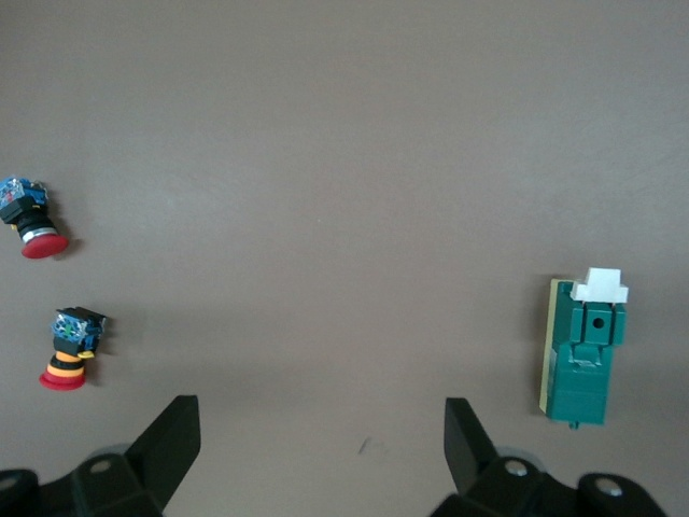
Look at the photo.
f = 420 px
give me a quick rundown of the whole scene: Three small parts are spread out on a plain grey-beige surface. Two with red round ends and blue-black bodies are on the left, and a teal block with a white piece on top is on the right. Black gripper fingers show along the bottom edge.
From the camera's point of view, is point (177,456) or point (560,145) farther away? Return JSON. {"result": "point (560,145)"}
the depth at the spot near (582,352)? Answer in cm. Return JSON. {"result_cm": 34.0}
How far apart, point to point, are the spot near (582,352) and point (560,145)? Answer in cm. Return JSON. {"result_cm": 18.0}
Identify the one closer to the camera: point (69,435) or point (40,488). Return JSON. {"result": "point (40,488)"}
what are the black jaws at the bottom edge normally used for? They're gripper fingers, used for grasping and holding objects.
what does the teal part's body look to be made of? It looks like molded plastic.
